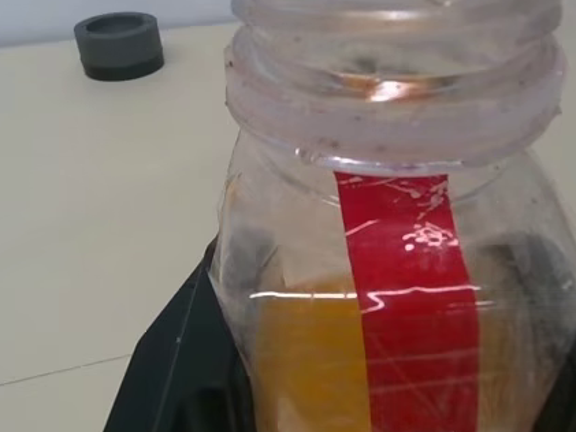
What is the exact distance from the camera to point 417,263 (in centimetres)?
6.1

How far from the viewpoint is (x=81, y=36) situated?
15.84 inches

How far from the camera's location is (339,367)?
0.202ft

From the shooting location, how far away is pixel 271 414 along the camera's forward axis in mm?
68

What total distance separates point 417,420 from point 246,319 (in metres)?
0.02

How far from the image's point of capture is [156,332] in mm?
70

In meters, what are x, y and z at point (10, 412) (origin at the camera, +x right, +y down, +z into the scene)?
(-0.096, 0.068, 0.195)

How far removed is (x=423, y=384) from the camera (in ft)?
0.20

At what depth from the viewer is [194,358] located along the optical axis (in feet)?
0.22

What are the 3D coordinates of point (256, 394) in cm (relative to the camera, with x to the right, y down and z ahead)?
(-0.4, 2.2, 6.8)

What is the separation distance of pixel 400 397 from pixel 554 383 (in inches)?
0.80

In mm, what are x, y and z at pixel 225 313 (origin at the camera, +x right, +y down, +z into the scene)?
(-8, 12, 71)

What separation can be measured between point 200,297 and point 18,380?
0.16 meters

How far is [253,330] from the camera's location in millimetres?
65

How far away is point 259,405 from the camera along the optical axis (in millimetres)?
68
